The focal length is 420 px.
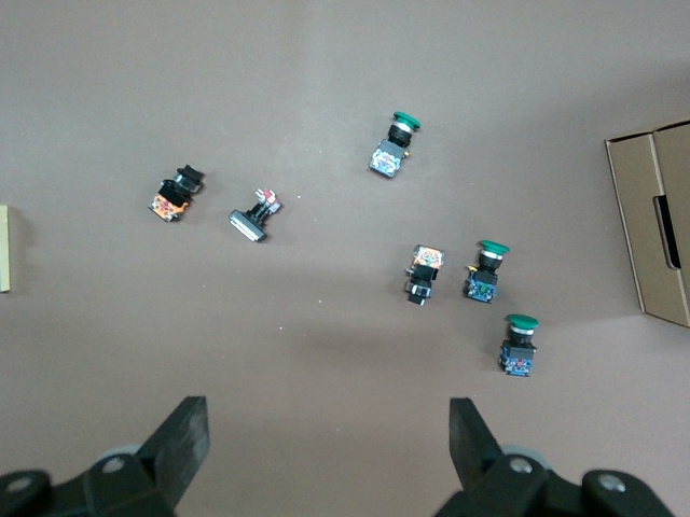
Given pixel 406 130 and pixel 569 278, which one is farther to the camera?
pixel 569 278

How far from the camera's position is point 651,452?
0.593m

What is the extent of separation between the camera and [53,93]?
554mm

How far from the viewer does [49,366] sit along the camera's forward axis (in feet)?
1.976

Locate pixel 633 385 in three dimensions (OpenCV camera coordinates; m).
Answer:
(0.402, 0.176, 0.582)

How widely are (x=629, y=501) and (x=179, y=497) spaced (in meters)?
0.121

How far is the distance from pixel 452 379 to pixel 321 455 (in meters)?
0.220

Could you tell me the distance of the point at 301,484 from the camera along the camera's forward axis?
0.613 m

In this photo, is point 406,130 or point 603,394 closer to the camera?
point 406,130

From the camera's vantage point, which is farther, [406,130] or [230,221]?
[230,221]

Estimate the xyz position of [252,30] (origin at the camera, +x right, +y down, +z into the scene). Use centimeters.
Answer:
(-12.4, -29.9, 53.9)

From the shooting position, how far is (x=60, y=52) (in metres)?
0.548

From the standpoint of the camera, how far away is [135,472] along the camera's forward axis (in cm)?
11.2

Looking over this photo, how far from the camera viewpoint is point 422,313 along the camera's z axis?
0.577m

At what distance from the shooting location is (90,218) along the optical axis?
574mm

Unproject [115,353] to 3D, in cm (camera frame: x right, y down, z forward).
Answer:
(-33.4, 13.5, 59.7)

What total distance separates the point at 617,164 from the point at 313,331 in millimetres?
458

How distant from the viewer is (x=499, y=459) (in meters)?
0.109

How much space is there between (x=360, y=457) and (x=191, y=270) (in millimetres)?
362

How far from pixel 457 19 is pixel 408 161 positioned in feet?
0.619
